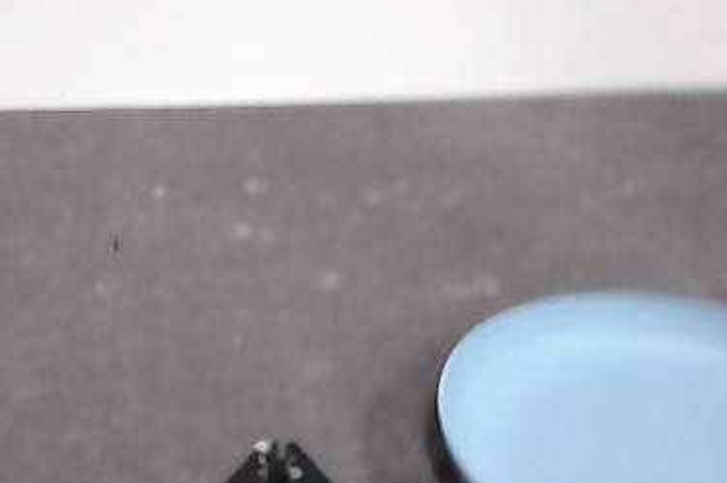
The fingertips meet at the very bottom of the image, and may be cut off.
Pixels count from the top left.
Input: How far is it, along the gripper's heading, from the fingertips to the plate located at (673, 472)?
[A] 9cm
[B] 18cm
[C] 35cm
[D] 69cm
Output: B
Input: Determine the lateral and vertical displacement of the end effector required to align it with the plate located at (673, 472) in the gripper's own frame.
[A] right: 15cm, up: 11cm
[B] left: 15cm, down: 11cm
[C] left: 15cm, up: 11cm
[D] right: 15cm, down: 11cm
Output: D
